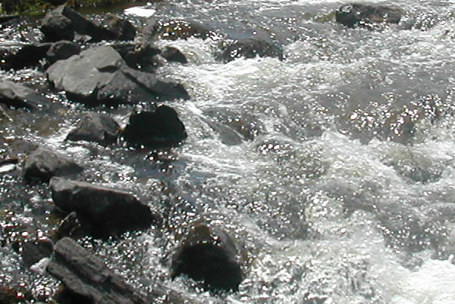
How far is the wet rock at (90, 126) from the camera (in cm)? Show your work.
Opposite edges: (71, 129), (119, 136)
Actual size ≈ 31.2 cm
Size in pixels = √((119 - 71)² + (136 - 129)²) = 49 px
Focal length ≈ 970 px
Distance = focal length × actual size / size in pixels = 970 × 31.2 / 49 = 617.6 cm
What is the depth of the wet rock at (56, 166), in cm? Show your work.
Opposite edges: (22, 168), (83, 166)
Actual size ≈ 34.6 cm
Size in pixels = √((83 - 22)² + (168 - 166)²) = 61 px
Distance = focal length × actual size / size in pixels = 970 × 34.6 / 61 = 550.2 cm
